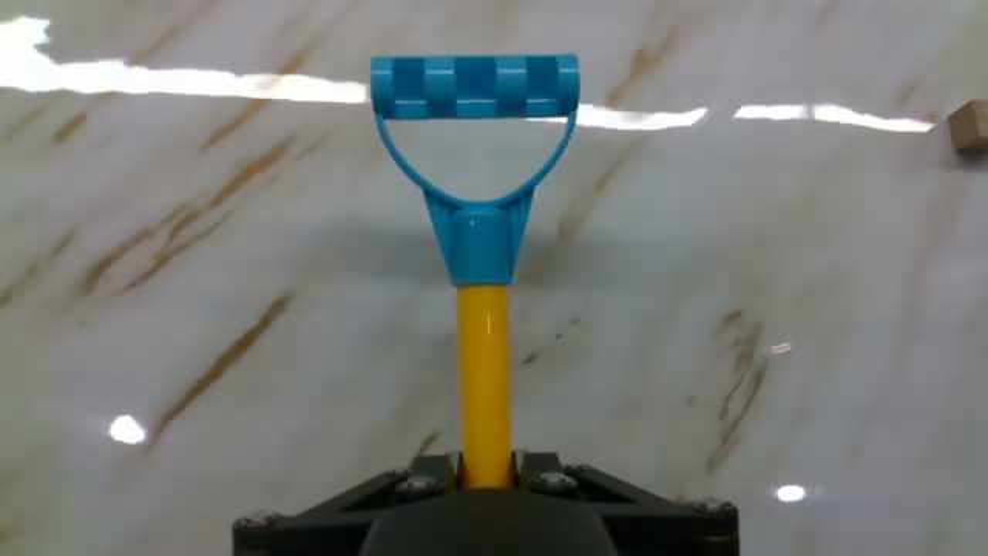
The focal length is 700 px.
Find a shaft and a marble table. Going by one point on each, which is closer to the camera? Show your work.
Shaft: pixel (482, 371), depth ≈ 16.0 cm
Marble table: pixel (232, 278), depth ≈ 31.9 cm
Depths: 16.0 < 31.9
Closer: shaft
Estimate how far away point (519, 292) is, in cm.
32.0
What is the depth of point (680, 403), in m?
0.309
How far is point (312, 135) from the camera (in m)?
0.336
